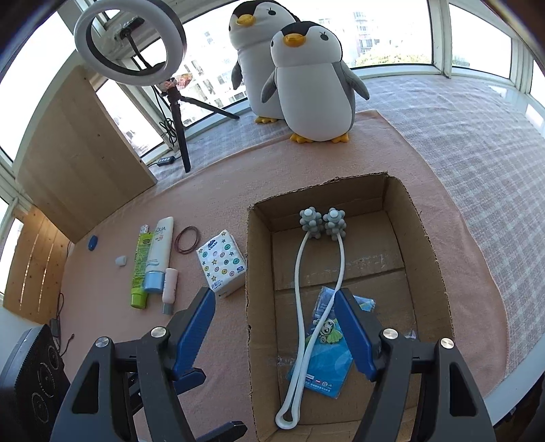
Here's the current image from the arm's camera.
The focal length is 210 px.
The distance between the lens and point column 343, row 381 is 16.4 centimetres.
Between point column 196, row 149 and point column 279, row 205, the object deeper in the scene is point column 196, row 149.
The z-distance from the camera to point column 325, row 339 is 18.8 centimetres.
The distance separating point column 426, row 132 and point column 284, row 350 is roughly 42.9 centimetres.
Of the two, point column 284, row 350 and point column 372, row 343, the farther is point column 284, row 350.
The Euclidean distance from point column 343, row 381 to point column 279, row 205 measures 20.4 centimetres.
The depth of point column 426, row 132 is 28.1 centimetres.
